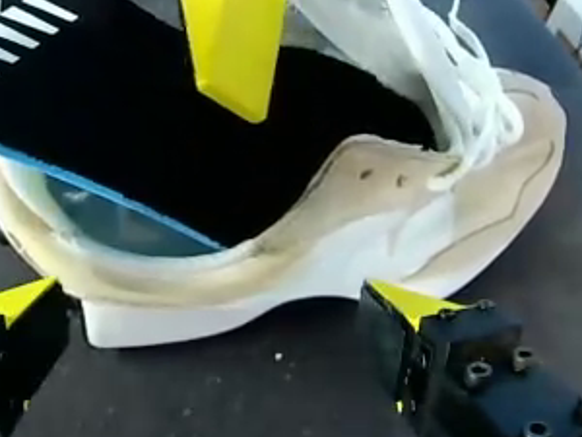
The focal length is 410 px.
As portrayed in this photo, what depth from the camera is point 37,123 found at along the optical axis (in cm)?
6.1

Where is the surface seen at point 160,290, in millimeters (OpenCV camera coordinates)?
(-40, 24, 124)

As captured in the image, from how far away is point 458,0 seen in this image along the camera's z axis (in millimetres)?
324

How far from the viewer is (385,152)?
0.379ft

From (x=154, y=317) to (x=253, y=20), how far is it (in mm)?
134

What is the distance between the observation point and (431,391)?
7.7 cm

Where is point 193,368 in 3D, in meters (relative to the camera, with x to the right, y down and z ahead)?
(-0.043, 0.072, 0.182)

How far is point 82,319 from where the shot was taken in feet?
0.60

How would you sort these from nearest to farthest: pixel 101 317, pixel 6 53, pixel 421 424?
pixel 6 53, pixel 421 424, pixel 101 317

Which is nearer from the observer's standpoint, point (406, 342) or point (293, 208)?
point (406, 342)

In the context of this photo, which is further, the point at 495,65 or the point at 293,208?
the point at 495,65

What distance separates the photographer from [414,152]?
0.12m

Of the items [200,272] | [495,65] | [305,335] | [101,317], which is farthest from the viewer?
[495,65]

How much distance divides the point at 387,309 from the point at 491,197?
3.86 inches

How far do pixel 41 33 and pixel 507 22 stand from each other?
1.313ft

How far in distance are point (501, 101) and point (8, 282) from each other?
250 millimetres

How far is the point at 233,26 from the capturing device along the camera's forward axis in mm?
73

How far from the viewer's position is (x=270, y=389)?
0.600ft

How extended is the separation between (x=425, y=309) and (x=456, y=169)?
0.05 metres

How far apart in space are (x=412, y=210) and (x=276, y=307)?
0.09m

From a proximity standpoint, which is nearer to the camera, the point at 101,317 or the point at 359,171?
the point at 359,171

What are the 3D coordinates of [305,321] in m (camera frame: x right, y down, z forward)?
(0.008, 0.051, 0.198)

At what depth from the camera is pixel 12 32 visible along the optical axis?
0.05 meters
